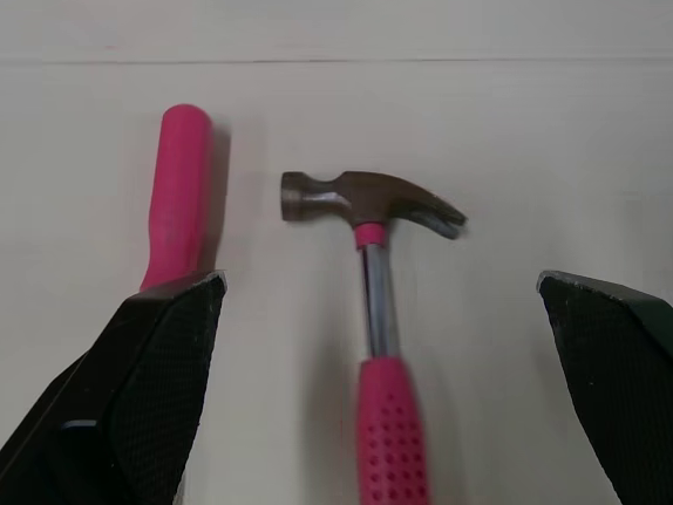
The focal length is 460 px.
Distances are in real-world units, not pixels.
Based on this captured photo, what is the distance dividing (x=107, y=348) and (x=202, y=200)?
12.7cm

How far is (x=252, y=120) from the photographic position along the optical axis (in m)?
0.218

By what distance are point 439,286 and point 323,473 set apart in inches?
3.13

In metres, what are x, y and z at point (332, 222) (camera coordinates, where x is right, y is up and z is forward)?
(-0.002, 0.013, 0.192)

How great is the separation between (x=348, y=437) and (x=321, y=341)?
3.4cm

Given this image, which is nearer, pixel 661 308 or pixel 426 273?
pixel 661 308

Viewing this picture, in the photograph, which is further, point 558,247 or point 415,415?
point 558,247

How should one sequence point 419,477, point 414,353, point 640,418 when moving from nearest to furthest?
1. point 640,418
2. point 419,477
3. point 414,353

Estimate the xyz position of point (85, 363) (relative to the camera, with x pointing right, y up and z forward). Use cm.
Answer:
(-3.3, -1.5, 6.1)

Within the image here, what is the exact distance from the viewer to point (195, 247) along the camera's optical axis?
0.576 feet

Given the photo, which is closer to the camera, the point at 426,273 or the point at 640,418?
the point at 640,418

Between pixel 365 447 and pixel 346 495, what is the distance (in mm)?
16

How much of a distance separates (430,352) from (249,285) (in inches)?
2.81

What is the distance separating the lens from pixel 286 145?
0.211 meters

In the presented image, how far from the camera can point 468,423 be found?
0.502 ft

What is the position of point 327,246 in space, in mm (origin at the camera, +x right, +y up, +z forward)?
(-4, 2, 187)

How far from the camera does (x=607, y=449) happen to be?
0.244 ft

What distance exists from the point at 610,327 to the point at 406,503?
0.284 feet

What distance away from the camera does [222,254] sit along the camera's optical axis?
7.14 inches

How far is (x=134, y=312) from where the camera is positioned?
70 mm

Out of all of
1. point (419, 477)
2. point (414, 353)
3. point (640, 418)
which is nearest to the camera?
point (640, 418)

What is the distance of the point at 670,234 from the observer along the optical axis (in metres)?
0.192

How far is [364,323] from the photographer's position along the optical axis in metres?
0.172
